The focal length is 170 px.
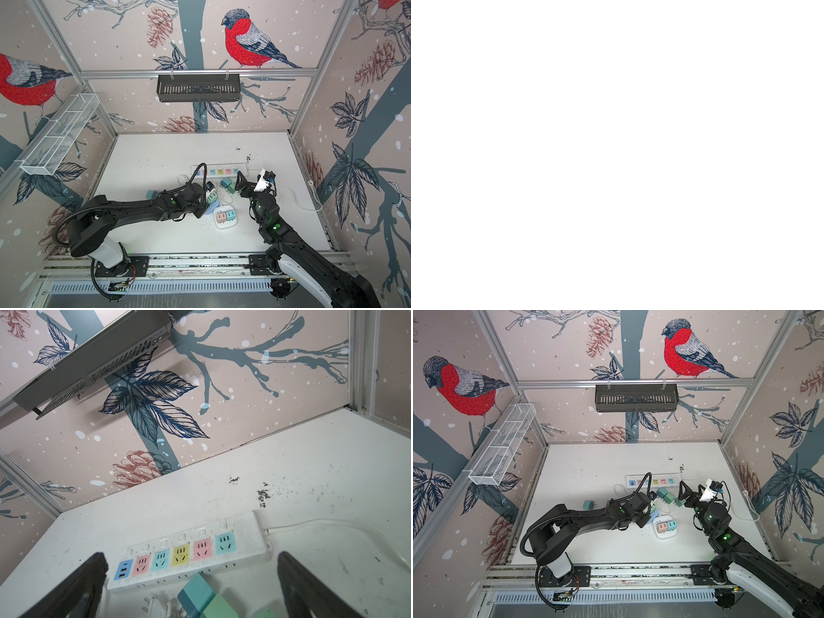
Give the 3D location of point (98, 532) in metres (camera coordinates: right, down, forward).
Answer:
(-0.330, 0.197, 0.510)

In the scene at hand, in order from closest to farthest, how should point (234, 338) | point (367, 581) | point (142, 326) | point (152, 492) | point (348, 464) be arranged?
point (367, 581) → point (142, 326) → point (348, 464) → point (234, 338) → point (152, 492)

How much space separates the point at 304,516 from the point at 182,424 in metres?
0.417

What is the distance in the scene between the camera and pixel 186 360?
485 millimetres

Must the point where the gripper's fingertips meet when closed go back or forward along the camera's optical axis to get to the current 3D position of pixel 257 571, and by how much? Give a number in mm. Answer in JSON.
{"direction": "forward", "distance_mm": 182}

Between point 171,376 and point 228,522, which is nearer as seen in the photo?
point 228,522

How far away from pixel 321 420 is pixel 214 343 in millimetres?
356

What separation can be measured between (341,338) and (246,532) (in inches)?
20.15

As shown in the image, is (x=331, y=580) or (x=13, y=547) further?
(x=13, y=547)

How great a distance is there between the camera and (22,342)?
447 millimetres

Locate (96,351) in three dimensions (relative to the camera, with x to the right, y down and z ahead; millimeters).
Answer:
(-218, -209, 322)

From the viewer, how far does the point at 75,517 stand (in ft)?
2.093

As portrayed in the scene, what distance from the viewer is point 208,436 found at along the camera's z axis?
59.9 cm

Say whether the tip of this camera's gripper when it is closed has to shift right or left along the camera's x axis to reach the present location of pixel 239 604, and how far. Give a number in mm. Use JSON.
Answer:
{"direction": "right", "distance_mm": 56}

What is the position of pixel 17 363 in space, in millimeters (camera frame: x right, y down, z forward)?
(-568, -286, 471)

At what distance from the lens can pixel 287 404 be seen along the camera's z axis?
0.546m

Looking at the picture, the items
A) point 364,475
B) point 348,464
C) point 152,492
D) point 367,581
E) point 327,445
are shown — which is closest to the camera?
point 367,581

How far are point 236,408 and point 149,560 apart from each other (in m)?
0.454

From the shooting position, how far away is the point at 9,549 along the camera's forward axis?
583 mm

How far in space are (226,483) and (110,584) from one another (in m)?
0.321

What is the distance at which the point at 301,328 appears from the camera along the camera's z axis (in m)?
0.449

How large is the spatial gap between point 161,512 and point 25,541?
2.097 ft

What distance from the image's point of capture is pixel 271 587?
0.833ft

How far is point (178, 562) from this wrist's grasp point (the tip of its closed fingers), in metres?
0.236

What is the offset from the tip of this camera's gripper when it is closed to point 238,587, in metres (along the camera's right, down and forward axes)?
(0.057, 0.124, 0.174)

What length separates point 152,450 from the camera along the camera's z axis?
2.056 ft

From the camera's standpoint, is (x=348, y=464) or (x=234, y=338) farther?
(x=234, y=338)
